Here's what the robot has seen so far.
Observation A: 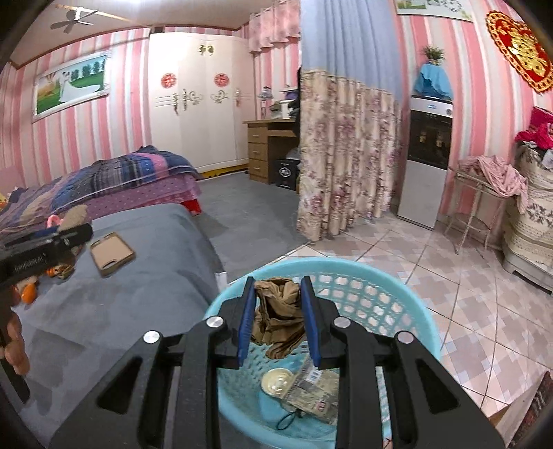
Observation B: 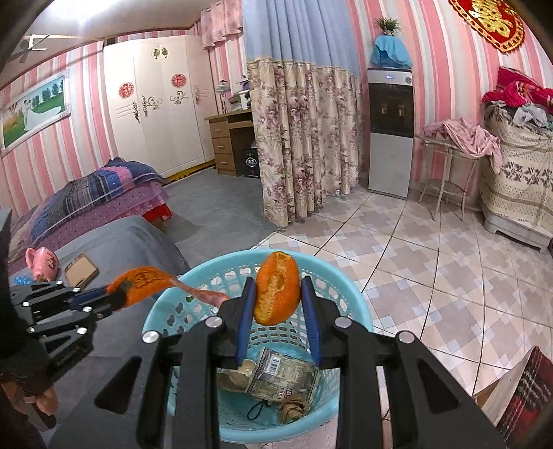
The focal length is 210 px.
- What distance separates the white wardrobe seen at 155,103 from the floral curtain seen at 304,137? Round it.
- The real-world distance between the white wardrobe seen at 155,103 and the floral curtain seen at 304,137 is approximately 223 cm.
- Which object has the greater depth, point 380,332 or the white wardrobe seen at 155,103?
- From the camera's viewpoint, the farther of point 380,332 and the white wardrobe seen at 155,103 is the white wardrobe seen at 155,103.
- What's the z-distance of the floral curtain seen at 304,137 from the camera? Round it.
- The distance from the camera to the floral curtain seen at 304,137 is 107 cm.
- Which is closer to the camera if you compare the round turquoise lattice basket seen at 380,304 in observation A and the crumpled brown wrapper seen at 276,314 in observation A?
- In the comparison between the round turquoise lattice basket seen at 380,304 in observation A and the crumpled brown wrapper seen at 276,314 in observation A, the closer to the camera is the crumpled brown wrapper.
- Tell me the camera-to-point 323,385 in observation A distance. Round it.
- The distance between the lens and point 323,385 in observation A is 28 cm.
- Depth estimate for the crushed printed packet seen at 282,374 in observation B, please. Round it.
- The distance between the lens and the crushed printed packet seen at 282,374 in observation B is 31 cm.
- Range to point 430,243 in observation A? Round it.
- Point 430,243 in observation A has a depth from the camera of 120 cm.
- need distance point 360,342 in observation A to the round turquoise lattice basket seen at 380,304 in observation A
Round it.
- Point 360,342 in observation A and the round turquoise lattice basket seen at 380,304 in observation A are 23 cm apart.
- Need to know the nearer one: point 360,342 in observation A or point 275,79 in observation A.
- Looking at point 360,342 in observation A and point 275,79 in observation A, the camera sits closer to point 360,342 in observation A.
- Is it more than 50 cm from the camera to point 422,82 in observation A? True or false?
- true
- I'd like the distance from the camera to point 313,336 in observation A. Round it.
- From where the picture was taken, point 313,336 in observation A is about 7 cm away.
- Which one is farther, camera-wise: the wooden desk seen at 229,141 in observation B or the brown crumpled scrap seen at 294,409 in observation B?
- Between the wooden desk seen at 229,141 in observation B and the brown crumpled scrap seen at 294,409 in observation B, the object deeper in the scene is the wooden desk.
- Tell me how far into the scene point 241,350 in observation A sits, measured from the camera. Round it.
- Point 241,350 in observation A sits 7 cm from the camera.
